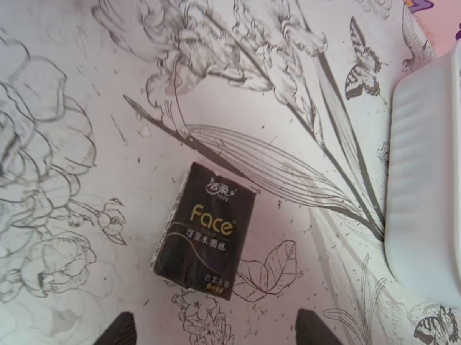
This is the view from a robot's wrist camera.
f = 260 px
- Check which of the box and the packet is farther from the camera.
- The box.
